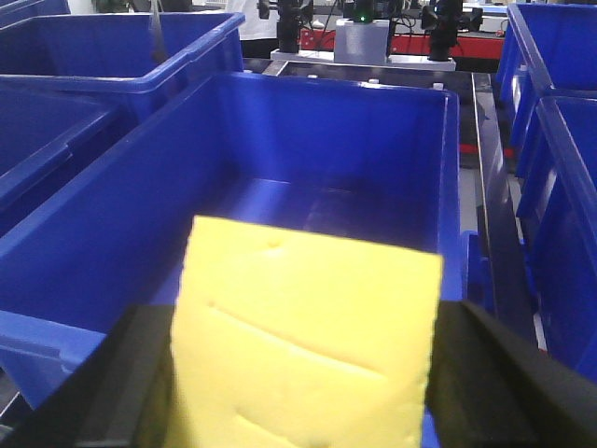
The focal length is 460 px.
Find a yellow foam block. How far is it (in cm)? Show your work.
Pixel: (303, 330)
Opposite edges: (172, 330), (428, 363)
Span in the image = √((428 − 172)² + (363 − 330)²) = 258 px
True span ≈ 4.9 cm
Depth = focal length × true span / span in the image = 460 × 4.9 / 258 = 8.7 cm
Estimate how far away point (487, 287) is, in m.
0.538
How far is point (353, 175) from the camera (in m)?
0.689
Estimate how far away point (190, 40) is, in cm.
88.2
